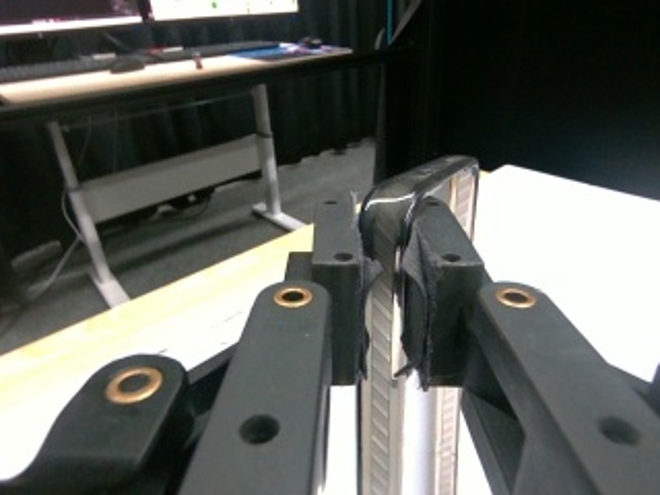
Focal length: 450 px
**Question:** Which has the lower depth value, pixel (630,246) or pixel (399,419)? Tell me briefly.
**Answer:** The nearer one is pixel (399,419).

**Question:** which one closer to camera, pixel (465,75) or pixel (161,250)? Tell me briefly.
**Answer:** Pixel (465,75), by the look of it.

**Question:** Please identify which of pixel (318,100) and pixel (141,285) is nearest the camera. Tell me briefly.
**Answer:** Closer: pixel (141,285)

**Question:** How far apart are pixel (368,44) and pixel (630,246) in real space, point to point? A rough figure will do. Tell me briefly.
**Answer:** roughly 2.3m

**Question:** What's the depth to pixel (368,44)? A rough figure will do. Tell me briefly.
**Answer:** 2.5m.

